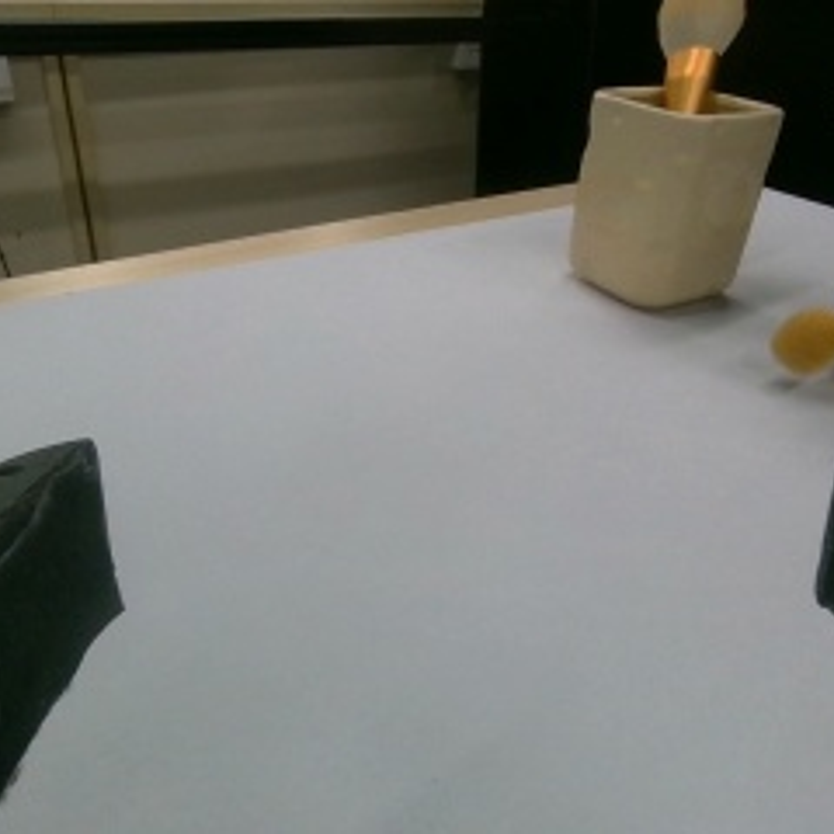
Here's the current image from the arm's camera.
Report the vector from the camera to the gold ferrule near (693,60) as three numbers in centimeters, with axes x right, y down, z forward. 16.1, -19.0, 39.9
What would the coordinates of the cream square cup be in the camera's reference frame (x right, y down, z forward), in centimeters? 14.5, -12.9, 38.7
